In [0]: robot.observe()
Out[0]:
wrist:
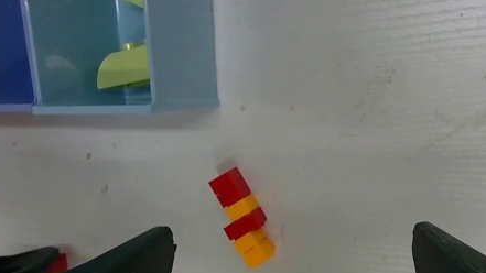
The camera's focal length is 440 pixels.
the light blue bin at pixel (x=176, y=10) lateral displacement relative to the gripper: left: 2.5 inches
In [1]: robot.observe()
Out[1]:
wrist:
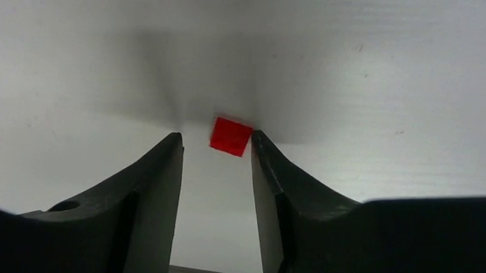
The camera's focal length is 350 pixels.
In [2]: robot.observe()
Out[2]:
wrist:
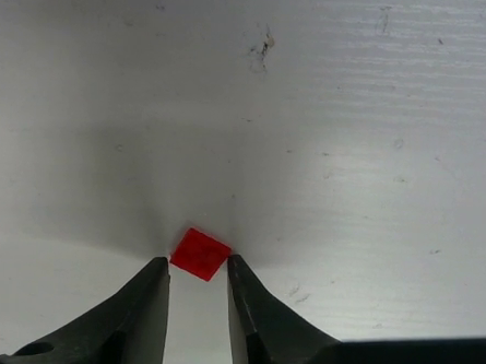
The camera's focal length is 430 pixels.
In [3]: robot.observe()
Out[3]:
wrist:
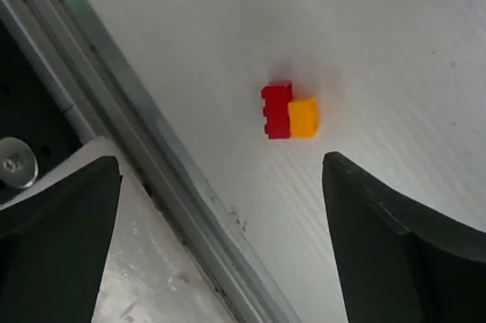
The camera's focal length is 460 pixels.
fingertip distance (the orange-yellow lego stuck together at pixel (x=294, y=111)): 2.3 inches
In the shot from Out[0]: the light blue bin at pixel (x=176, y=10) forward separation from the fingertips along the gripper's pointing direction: 5.3 inches
